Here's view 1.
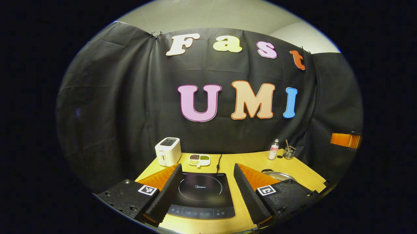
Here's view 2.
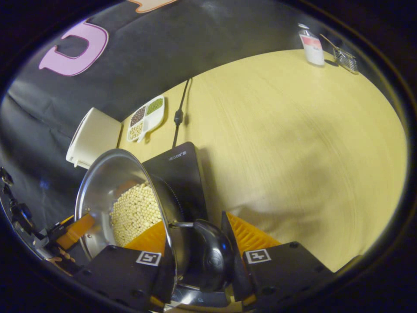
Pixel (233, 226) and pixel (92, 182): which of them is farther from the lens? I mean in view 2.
Pixel (92, 182)
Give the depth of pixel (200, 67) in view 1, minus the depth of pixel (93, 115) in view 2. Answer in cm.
32.1 cm
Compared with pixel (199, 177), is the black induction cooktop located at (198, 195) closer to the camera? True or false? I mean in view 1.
True
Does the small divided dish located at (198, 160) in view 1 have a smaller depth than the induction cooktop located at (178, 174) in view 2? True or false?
False
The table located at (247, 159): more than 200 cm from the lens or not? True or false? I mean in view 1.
False
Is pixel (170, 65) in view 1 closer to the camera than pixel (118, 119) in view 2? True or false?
False
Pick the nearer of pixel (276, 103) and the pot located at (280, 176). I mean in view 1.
The pot located at (280, 176)
